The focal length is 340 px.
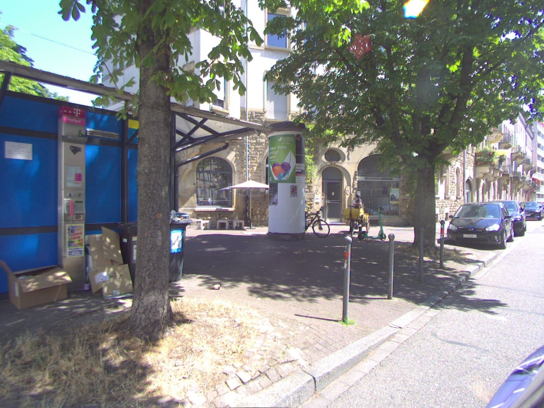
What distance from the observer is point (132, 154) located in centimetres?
553

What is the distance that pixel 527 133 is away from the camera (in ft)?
205

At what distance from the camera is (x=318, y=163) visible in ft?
59.4

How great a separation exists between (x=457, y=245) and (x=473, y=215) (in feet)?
6.49

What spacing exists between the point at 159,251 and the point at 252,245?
4900mm

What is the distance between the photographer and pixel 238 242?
10791 mm

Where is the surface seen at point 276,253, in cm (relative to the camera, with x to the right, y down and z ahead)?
(11, 120, 864)

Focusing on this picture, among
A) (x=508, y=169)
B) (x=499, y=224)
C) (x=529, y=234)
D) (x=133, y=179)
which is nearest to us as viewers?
(x=133, y=179)

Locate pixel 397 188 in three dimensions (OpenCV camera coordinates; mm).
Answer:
(7154, -828, 19593)

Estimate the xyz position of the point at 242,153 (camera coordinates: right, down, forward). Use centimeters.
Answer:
(-152, -246, 1692)

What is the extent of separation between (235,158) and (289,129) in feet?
18.3

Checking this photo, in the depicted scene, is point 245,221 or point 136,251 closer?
point 136,251

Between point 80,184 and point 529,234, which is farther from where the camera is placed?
point 529,234

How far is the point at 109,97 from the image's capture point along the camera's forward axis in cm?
328

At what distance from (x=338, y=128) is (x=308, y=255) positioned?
3.60 m

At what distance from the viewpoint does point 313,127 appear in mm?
9976

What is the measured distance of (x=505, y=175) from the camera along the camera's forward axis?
131 feet

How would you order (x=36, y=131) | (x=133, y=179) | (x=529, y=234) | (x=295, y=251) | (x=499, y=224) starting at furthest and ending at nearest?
1. (x=529, y=234)
2. (x=499, y=224)
3. (x=295, y=251)
4. (x=133, y=179)
5. (x=36, y=131)

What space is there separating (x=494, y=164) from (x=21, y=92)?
113 ft

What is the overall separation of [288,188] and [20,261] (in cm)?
863

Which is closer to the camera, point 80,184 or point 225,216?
point 80,184

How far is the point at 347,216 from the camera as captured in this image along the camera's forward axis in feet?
44.7

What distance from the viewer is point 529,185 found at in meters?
60.6
